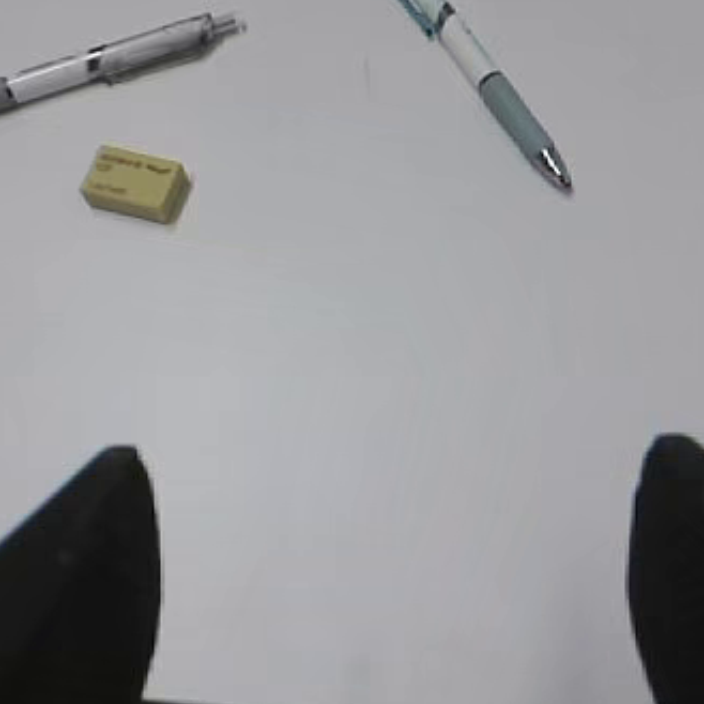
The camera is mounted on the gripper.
Query: Do you know how far the fingertips are from the grey pen at [60, 71], in m?
Result: 0.337 meters.
Query: Is the eraser at [138, 182] at a distance of less than 0.53 meters from the tips of the gripper fingers? Answer yes or no.
Result: Yes.
Query: Along the gripper's axis, how far is the blue-tinted pen at [473, 54] ahead of the jaws, in m?
Result: 0.310 meters.
